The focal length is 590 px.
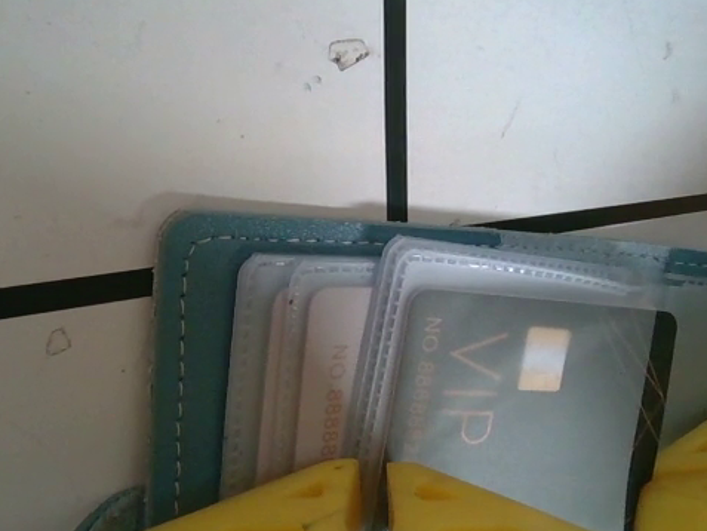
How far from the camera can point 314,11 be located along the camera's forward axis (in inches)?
3.26

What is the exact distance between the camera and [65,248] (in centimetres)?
7.4

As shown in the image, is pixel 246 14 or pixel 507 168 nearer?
pixel 246 14

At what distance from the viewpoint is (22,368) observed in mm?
75

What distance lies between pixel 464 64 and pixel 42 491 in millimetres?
89

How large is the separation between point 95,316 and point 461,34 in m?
0.070

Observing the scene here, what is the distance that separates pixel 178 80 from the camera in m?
0.076

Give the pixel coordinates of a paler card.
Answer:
[329, 390]

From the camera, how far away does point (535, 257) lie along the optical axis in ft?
0.316

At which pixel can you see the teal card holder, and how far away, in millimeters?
(194, 346), 81 millimeters

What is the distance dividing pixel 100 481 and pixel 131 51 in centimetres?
5.8

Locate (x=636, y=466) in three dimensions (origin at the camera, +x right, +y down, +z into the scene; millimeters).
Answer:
(55, 39, 112)

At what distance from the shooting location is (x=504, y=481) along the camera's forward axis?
0.341 ft

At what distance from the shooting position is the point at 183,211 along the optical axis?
8.0 centimetres

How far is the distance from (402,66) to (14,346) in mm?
67

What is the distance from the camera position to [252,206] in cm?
8.5

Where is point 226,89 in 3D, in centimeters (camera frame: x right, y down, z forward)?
(-1.7, -2.4, 7.9)

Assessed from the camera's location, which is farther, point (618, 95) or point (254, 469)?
point (618, 95)
